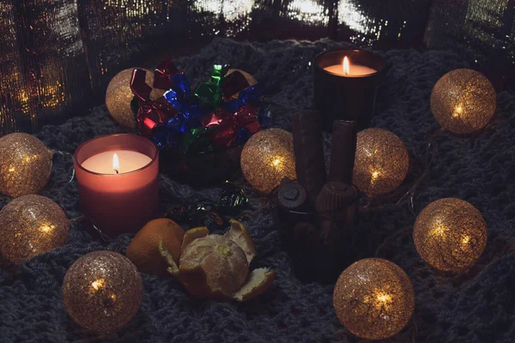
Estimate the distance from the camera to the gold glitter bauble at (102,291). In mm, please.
767
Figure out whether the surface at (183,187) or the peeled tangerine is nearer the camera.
peeled tangerine
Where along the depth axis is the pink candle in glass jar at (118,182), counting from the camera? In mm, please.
888
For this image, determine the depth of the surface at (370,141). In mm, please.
926
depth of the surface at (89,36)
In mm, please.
1104
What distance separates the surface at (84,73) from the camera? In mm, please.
1111
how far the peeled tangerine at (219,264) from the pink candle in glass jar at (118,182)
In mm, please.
136
